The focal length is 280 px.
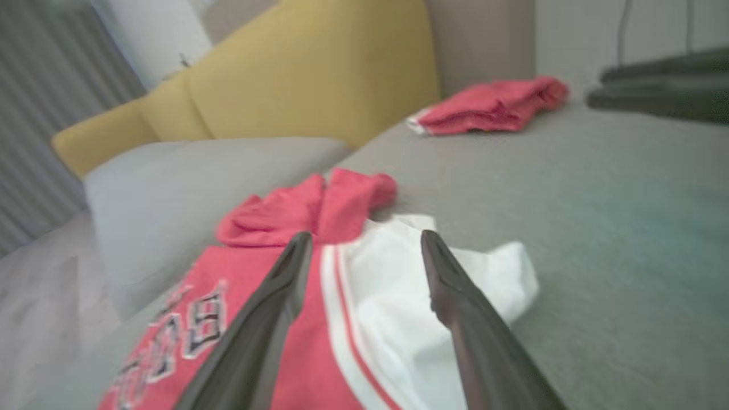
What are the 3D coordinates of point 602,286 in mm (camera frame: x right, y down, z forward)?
(136, 40, 155)

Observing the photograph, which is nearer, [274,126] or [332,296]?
[332,296]

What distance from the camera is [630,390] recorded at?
0.12 metres

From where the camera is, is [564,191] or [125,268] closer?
[564,191]

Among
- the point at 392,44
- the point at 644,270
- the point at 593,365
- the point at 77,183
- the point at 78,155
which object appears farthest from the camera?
the point at 77,183

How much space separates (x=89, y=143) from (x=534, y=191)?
2735mm

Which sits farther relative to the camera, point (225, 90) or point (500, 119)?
point (225, 90)

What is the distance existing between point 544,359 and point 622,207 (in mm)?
143

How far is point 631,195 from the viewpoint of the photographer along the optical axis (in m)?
0.20

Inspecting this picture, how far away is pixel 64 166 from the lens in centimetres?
236.2

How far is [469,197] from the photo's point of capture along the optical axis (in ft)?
0.81

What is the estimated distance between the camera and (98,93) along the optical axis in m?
2.46

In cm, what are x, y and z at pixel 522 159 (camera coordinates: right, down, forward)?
(16.0, -5.9, 28.0)

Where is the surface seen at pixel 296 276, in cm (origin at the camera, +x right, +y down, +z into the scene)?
(-2.1, 1.8, 8.6)

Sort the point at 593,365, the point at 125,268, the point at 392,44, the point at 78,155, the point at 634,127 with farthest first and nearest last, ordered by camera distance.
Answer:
the point at 78,155
the point at 392,44
the point at 125,268
the point at 634,127
the point at 593,365

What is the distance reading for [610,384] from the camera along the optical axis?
119 mm

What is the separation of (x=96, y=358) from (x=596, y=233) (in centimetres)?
42.2

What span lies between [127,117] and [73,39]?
117.6 centimetres

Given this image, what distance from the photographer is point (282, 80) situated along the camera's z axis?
767 mm

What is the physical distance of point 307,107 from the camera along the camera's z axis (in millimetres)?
763

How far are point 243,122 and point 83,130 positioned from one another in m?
1.74

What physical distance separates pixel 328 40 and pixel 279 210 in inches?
19.81

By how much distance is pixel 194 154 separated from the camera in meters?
0.94
